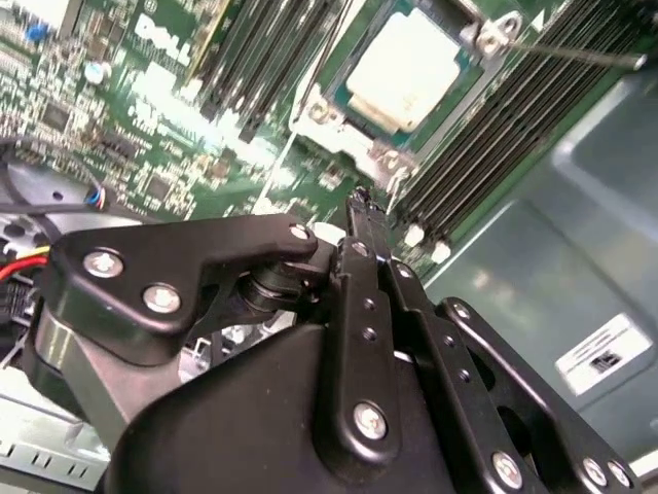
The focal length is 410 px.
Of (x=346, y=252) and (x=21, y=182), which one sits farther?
(x=21, y=182)

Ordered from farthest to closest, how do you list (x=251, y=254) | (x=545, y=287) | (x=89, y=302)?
(x=545, y=287) > (x=251, y=254) > (x=89, y=302)

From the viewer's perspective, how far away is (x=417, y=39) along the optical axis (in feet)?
0.599

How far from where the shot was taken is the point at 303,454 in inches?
2.38

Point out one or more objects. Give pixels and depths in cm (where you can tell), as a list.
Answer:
- cpu cover [343, 130]: 20.5 cm
- thin wire locking lever [576, 54]

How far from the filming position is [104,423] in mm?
63

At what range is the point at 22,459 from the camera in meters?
0.215

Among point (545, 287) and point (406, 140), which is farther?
point (406, 140)

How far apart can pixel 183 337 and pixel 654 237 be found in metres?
0.169

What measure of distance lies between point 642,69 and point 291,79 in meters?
0.172

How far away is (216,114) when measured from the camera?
0.623 ft

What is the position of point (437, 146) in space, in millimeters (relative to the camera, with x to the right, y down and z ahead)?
(58, -52, 216)

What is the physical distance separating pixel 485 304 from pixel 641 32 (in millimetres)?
146

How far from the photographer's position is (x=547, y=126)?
0.211 m

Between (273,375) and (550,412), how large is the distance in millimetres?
67

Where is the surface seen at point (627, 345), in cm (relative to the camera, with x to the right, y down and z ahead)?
(10.4, 3.5, 13.9)

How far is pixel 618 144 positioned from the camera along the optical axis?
19.0cm

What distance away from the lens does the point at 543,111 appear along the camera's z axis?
0.207m
